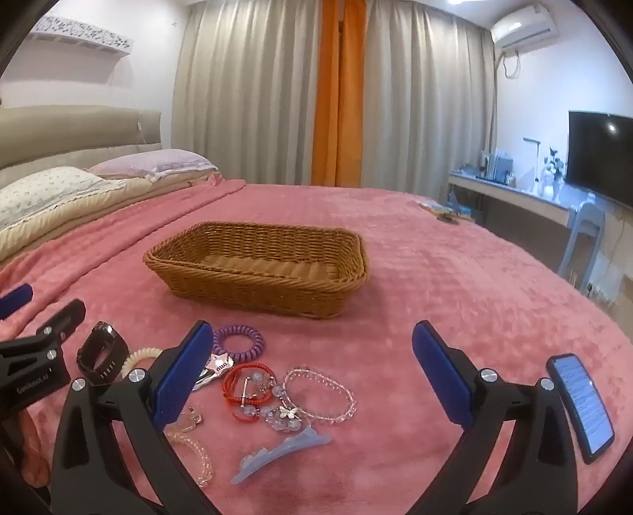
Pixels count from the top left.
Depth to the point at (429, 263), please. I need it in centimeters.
~43.8 centimeters
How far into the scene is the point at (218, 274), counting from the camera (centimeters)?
~24.1 centimeters
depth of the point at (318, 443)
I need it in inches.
~5.3 inches
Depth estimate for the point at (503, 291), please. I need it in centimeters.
~33.9 centimeters
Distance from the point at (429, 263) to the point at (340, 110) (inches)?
~72.4 inches
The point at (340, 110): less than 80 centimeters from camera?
No
